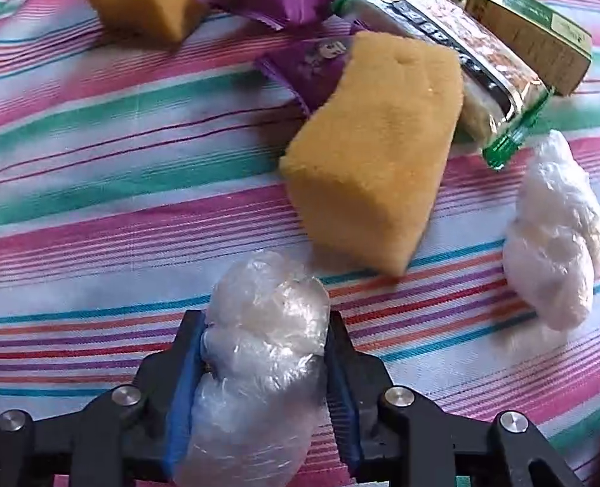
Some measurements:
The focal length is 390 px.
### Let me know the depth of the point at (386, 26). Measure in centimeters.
15.9 centimeters

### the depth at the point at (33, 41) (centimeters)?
18.6 centimeters

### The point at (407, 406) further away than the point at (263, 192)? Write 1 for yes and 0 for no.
0

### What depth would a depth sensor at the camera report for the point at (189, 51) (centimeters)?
17.9 centimeters

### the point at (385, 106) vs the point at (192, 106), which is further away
the point at (192, 106)

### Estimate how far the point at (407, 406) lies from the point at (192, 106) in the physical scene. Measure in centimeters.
15.2 centimeters

